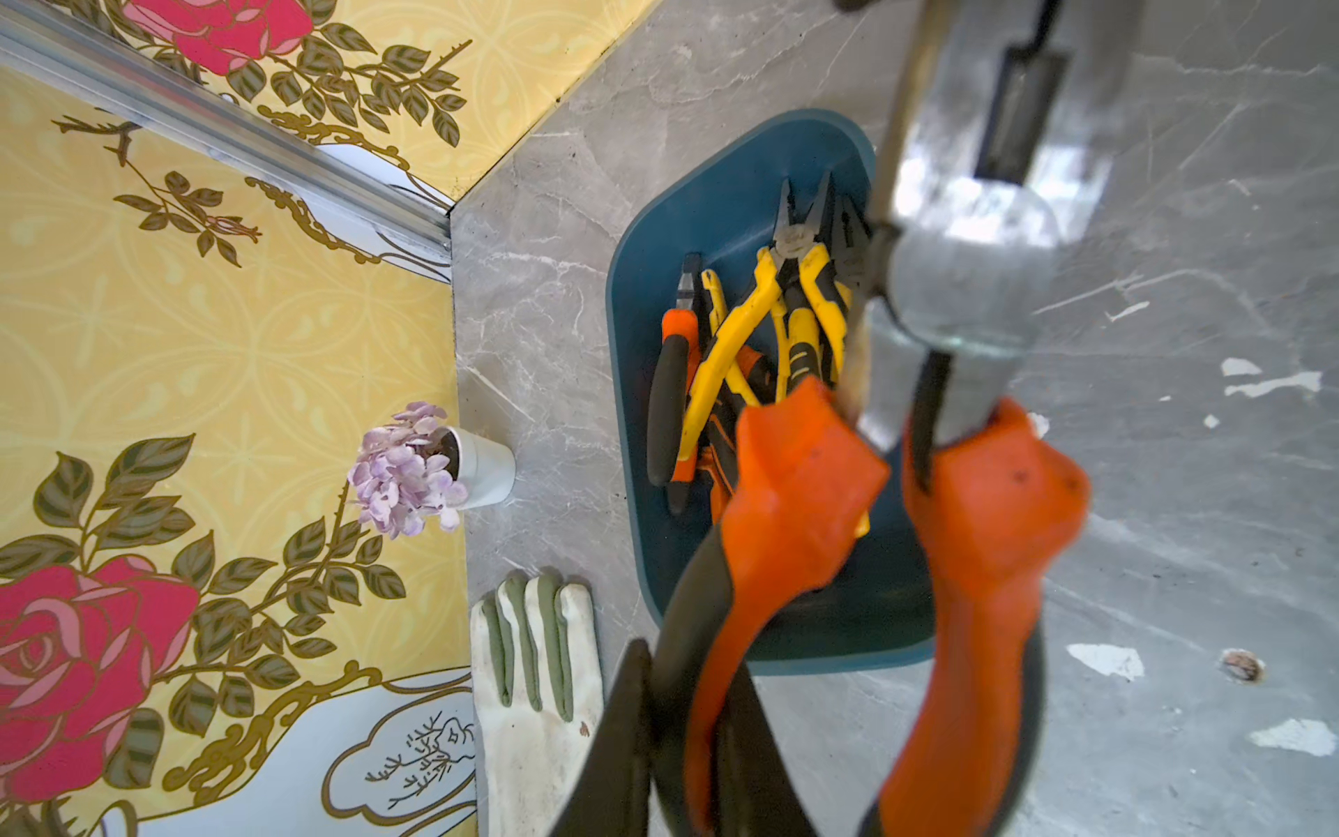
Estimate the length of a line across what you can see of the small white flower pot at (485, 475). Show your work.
Real size ≈ 5.7 cm
Edge pixels: (480, 436), (490, 504)
Size in the image = √((490 - 480)² + (504 - 436)²) = 69 px
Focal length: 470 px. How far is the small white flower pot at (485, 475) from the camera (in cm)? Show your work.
Depth = focal length · real size / size in the image = 470 · 5.7 / 69 = 38.8 cm
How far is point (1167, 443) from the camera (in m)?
0.19
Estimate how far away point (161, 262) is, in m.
0.40
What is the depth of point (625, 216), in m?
0.40
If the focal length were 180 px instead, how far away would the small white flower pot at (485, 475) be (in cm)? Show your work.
Depth = focal length · real size / size in the image = 180 · 5.7 / 69 = 14.9 cm
